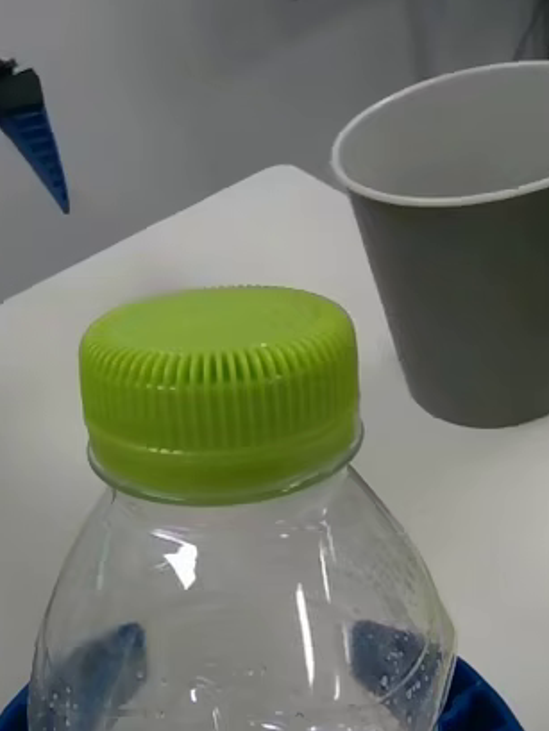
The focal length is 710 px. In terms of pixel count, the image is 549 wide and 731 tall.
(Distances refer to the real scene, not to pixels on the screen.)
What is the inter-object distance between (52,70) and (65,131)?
135 mm

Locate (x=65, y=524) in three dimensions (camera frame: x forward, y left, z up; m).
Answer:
(0.635, 0.193, -0.148)

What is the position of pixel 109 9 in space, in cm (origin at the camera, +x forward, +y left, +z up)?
(166.4, 37.8, 81.4)

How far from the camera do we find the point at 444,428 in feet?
2.001

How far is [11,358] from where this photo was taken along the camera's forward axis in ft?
2.868

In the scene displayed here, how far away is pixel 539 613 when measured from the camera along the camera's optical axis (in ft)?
1.520

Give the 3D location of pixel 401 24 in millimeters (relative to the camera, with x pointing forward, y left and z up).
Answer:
(2076, -358, 963)

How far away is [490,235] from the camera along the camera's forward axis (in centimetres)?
45.2

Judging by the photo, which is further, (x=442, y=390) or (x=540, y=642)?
(x=442, y=390)

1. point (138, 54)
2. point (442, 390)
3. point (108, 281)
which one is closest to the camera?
point (442, 390)

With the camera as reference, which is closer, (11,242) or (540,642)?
(540,642)

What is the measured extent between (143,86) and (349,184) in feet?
4.768

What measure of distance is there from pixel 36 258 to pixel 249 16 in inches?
32.14

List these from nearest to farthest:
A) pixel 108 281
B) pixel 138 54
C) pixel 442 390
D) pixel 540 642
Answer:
pixel 540 642 < pixel 442 390 < pixel 108 281 < pixel 138 54

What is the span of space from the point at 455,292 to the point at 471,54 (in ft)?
6.660

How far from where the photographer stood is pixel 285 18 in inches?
74.62

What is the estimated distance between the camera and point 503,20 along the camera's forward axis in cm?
225.0

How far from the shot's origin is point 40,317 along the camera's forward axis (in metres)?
0.935

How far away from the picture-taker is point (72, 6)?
162.0 centimetres

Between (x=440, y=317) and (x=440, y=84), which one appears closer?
(x=440, y=317)

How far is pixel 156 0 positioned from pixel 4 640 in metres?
1.588

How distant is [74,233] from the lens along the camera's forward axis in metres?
1.845

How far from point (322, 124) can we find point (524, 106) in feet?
5.207
